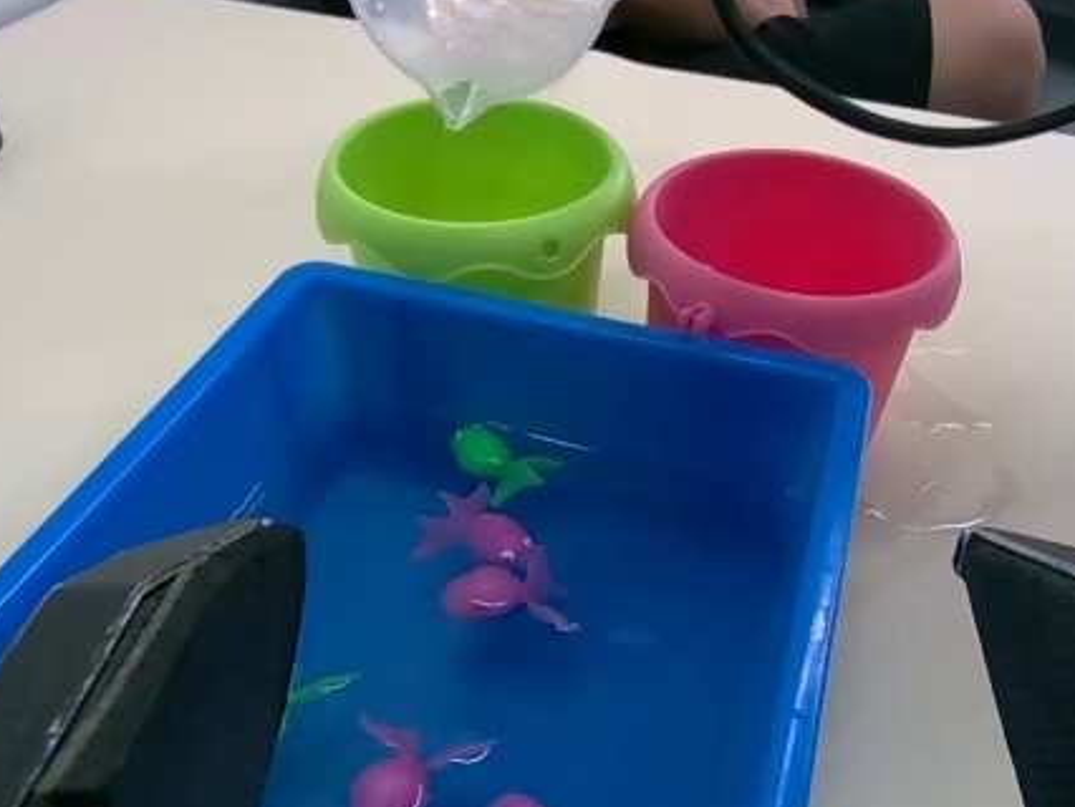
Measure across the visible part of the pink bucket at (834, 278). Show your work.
Actual size ≈ 11.5 cm
Edge pixels: (646, 191), (939, 327)
Size in pixels = √((939 − 646)² + (327 − 191)²) = 323 px
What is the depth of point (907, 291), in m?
0.32
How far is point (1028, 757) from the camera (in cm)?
8.6
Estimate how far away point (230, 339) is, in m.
0.31
